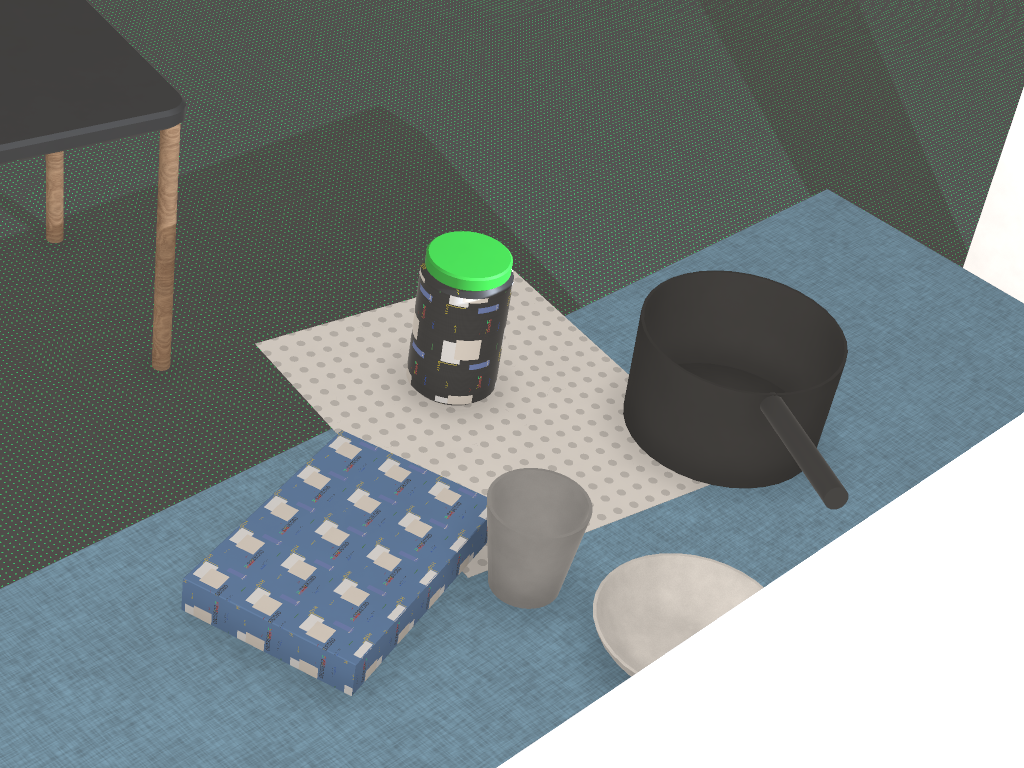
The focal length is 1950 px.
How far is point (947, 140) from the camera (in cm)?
393.9
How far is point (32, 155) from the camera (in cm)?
261.4
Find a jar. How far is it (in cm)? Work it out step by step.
Position in the image: (460, 318)
Opposite edges: (448, 404), (472, 232)
Apparent size = sqrt((472 - 448)**2 + (404 - 232)**2) = 174 px
Physical size ~ 16.7 cm
Distance = focal length * physical size / apparent size = 1950 * 16.7 / 174 = 187.2 cm
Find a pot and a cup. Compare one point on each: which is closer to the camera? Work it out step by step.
Pot: pixel (739, 354), depth ~ 198.7 cm
Cup: pixel (539, 512), depth ~ 170.1 cm
Depths: 170.1 < 198.7
Closer to the camera: cup
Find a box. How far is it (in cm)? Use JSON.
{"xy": [340, 561], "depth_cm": 164.0}
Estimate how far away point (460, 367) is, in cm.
185.5
